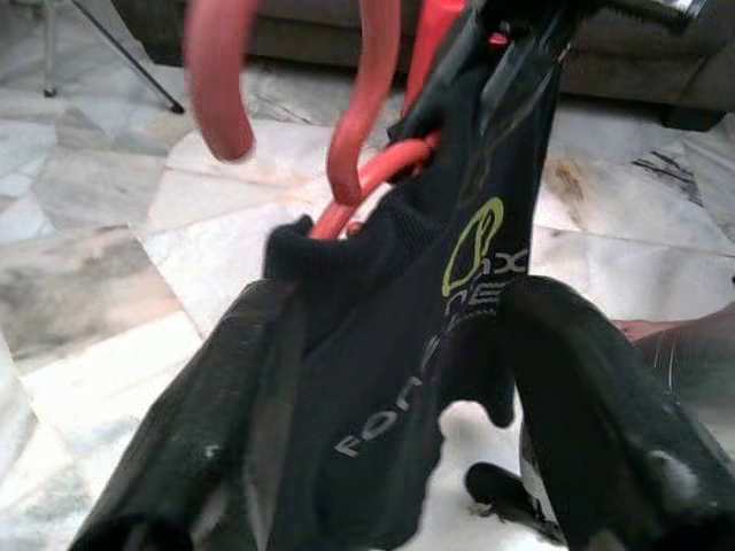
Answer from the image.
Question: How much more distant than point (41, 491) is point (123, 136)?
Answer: about 493 mm

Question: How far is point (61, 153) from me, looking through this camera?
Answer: about 1217 mm

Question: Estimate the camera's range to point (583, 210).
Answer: about 1203 mm

